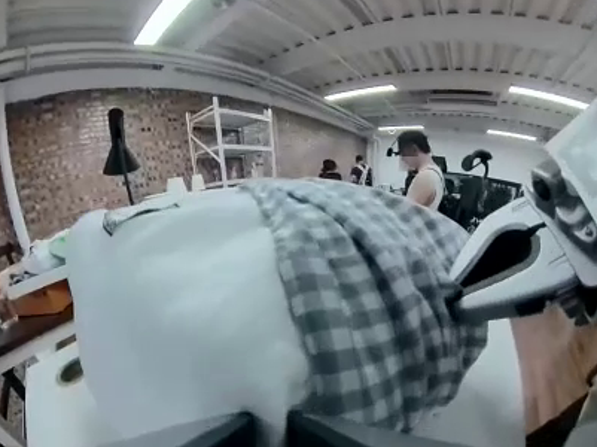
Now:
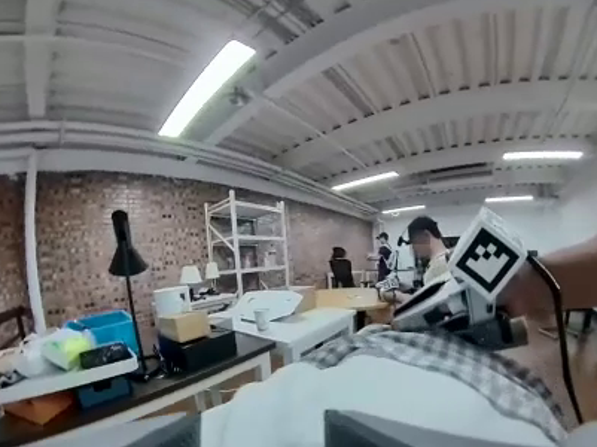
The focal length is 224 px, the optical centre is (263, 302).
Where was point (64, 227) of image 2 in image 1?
[40, 155]
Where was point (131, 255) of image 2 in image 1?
[126, 153]
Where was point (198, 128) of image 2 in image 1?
[177, 34]
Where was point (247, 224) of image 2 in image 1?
[233, 134]
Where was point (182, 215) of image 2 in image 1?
[162, 127]
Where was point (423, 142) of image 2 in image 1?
[426, 59]
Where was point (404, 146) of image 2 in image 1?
[405, 61]
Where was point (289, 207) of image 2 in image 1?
[277, 117]
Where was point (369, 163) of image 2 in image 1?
[366, 74]
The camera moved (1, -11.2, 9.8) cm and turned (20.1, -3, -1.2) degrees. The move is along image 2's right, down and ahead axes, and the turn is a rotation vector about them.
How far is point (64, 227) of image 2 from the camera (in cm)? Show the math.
In image 1: (40, 155)
Lens distortion: too large to triangulate
Depth ≈ 187.9 cm
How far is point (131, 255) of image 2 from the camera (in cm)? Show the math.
In image 1: (126, 153)
Lens distortion: too large to triangulate
Depth ≈ 66.4 cm
